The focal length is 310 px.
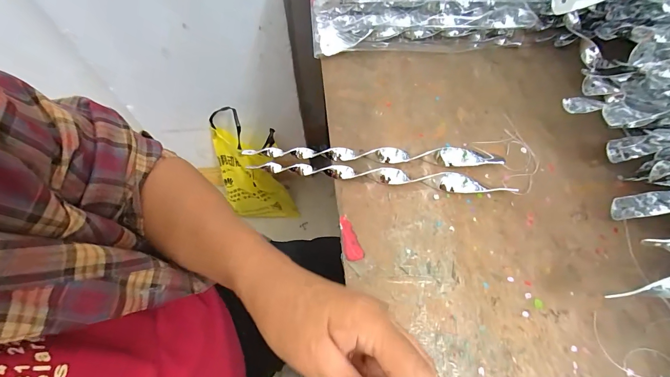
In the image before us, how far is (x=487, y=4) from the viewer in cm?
40.9

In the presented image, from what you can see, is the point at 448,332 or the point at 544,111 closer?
the point at 448,332

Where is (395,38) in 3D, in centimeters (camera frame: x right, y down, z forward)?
(8.8, -22.0, 45.6)

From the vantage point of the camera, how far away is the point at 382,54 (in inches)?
17.46

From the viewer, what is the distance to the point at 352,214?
33.2 cm

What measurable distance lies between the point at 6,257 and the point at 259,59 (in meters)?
0.663

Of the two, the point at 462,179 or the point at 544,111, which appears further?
the point at 544,111

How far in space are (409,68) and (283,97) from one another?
1.536 ft

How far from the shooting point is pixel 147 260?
0.786 feet

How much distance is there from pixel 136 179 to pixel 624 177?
500 millimetres

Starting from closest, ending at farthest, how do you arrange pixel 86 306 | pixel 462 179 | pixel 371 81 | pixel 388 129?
pixel 86 306, pixel 462 179, pixel 388 129, pixel 371 81

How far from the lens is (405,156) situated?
35.2 cm

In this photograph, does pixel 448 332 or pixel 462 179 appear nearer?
pixel 448 332

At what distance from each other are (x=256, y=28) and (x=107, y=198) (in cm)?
53.3

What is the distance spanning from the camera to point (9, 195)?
0.172 m

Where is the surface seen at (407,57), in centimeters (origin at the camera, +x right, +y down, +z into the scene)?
(10.5, -18.9, 44.7)

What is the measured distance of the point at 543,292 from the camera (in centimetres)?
29.0

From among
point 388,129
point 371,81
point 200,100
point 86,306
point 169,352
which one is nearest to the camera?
point 86,306

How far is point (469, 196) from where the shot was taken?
338 mm

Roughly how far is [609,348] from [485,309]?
0.105m

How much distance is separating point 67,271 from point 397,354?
201mm

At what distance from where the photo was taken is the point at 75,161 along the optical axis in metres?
0.222

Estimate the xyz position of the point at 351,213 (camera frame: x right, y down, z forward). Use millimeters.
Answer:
(18, 27, 332)
